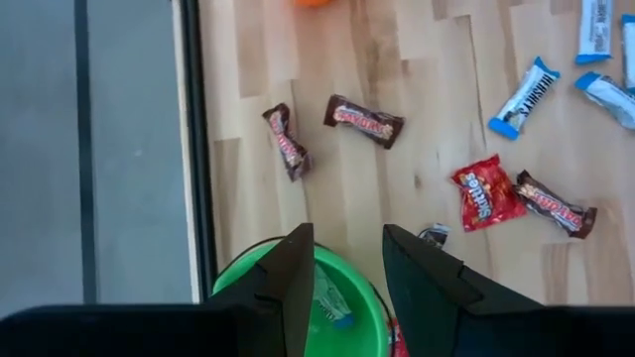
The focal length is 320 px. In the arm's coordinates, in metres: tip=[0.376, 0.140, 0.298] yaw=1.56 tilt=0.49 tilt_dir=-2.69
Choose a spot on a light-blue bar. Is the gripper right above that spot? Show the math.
Light-blue bar: at (332, 303)
Where the gripper would land: (385, 216)
Offset right in the image ≈ -0.063 m
Offset up in the image ≈ -0.106 m
Image right, in the arm's axes = (cos(yaw), sin(yaw)) = (cos(1.56), sin(1.56)) = (0.011, 1.000)
Image up, in the arm's axes = (-sin(yaw), cos(yaw)) = (-1.000, 0.011)
Move = offset right · image right + offset up · image up = -0.063 · (0.011, 1.000) + (-0.106) · (-1.000, 0.011) = (0.105, -0.064) m
Target = tip + move = (0.376, 0.140) + (0.105, -0.064) = (0.481, 0.076) m
Length of the move = √(0.105² + (-0.064)²) = 0.123 m
Lined up (within 0.02 m)? 0.123 ≥ 0.02, so no
